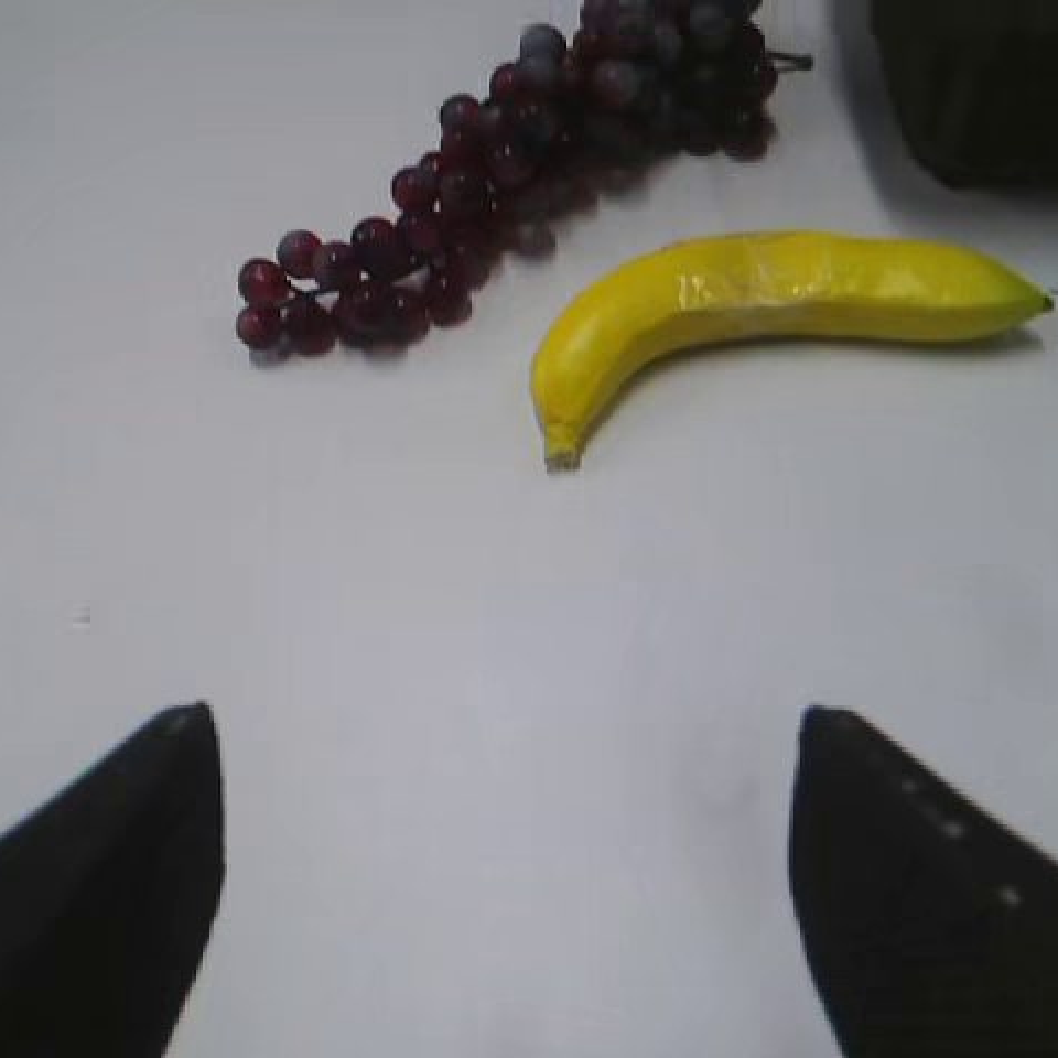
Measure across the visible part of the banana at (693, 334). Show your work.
Real span ≈ 15.6 cm
Endpoints: (531, 384), (973, 249)
Span in pixels = √((973 - 531)² + (384 - 249)²) = 462 px
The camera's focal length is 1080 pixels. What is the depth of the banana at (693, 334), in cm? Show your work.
Distance = focal length × real span / span in pixels = 1080 × 15.6 / 462 = 36.5 cm
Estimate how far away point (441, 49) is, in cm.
49.4
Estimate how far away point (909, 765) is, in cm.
10.2
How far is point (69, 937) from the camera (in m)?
0.08
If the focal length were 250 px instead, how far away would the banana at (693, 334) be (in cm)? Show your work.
Distance = focal length × real span / span in pixels = 250 × 15.6 / 462 = 8.4 cm
